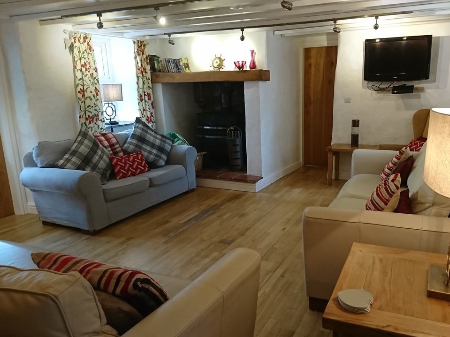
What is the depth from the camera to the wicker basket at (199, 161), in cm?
520.7
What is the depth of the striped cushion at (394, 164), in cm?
305.3
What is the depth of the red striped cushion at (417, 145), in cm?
371.9
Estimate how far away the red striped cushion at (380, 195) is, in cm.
216.8
